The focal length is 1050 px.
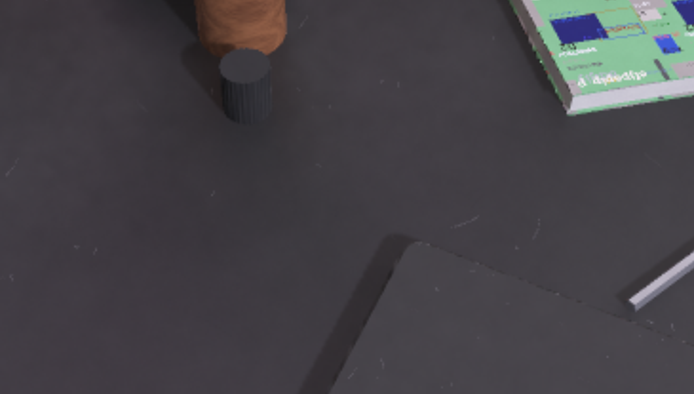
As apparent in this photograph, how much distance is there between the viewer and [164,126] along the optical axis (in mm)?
526

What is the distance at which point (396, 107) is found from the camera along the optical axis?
53.6cm

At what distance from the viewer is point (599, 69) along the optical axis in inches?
21.04

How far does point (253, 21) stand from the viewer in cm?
53.7

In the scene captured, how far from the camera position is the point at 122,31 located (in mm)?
570
